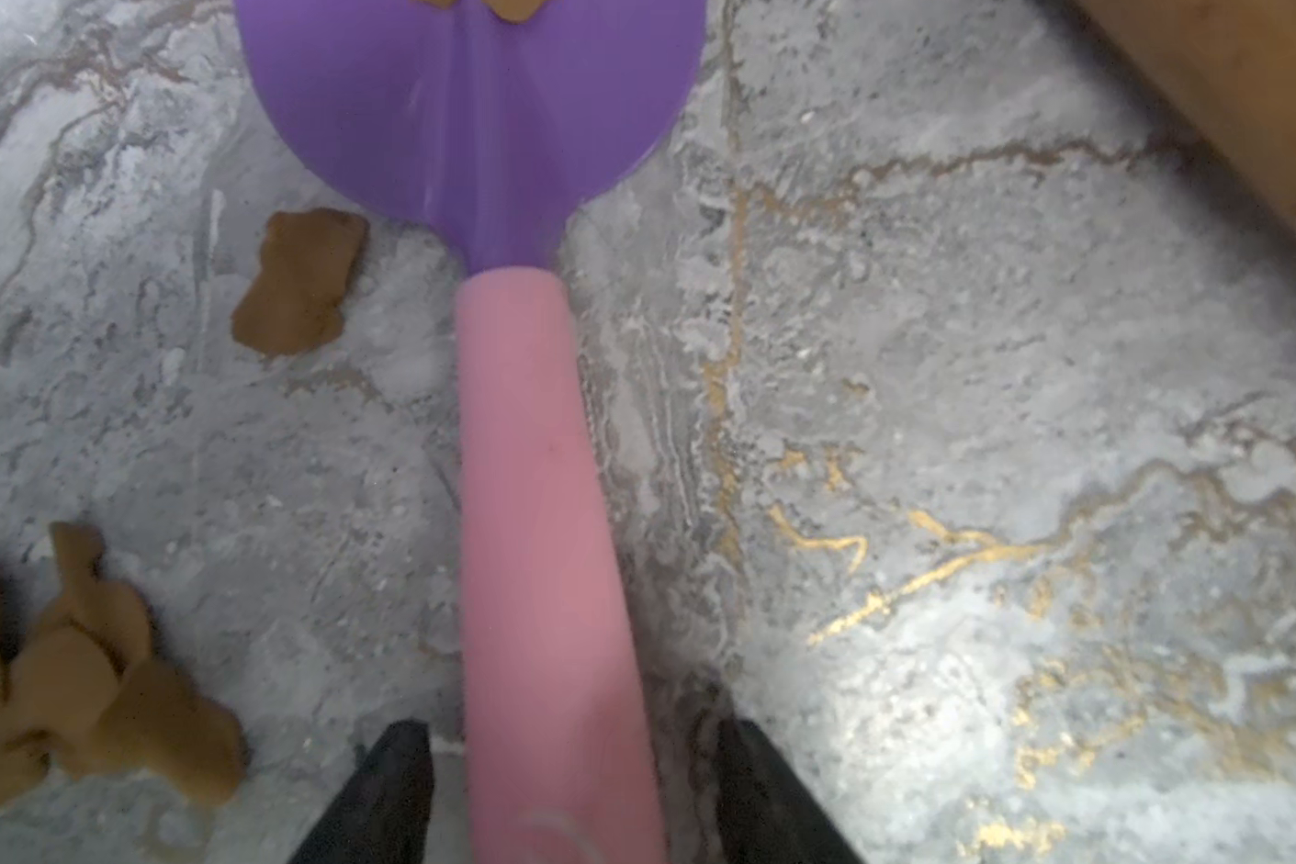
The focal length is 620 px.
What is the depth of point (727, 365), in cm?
9.7
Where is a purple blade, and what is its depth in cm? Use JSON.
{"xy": [464, 102], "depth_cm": 9.8}
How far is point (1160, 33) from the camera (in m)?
0.078
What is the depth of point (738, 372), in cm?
9.7
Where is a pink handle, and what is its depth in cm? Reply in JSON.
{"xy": [539, 513], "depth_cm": 8.0}
